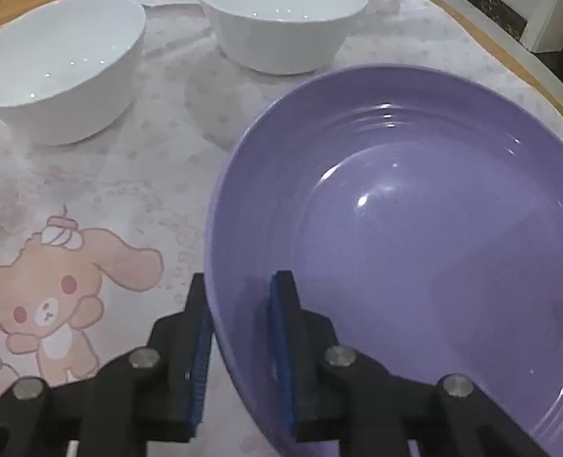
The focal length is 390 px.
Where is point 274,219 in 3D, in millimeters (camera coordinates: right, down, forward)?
(-3, -4, 147)

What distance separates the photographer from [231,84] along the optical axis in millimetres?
248

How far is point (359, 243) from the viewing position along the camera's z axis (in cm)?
15.8

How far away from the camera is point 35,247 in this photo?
0.577 feet

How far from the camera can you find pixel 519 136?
0.573 feet

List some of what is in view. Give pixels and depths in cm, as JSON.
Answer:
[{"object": "pink cartoon-print cloth", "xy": [57, 261], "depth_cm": 17.4}, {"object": "purple plate", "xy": [436, 229], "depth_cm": 16.4}]

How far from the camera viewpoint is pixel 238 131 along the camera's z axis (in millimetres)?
226

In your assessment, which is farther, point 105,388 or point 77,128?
point 77,128

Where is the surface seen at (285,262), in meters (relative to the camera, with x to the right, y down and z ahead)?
(0.002, 0.013, 0.145)

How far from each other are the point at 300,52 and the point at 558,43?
5.436ft

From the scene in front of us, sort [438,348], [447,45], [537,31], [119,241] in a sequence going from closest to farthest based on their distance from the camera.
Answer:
1. [438,348]
2. [119,241]
3. [447,45]
4. [537,31]

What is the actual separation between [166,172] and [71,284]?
81 mm

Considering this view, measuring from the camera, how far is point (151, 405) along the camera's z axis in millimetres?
72

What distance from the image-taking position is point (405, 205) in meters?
0.168

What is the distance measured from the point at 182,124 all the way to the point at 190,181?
0.046 metres

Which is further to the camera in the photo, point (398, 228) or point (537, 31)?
point (537, 31)

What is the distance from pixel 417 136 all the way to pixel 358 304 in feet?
0.291

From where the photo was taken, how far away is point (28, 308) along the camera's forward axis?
0.524ft
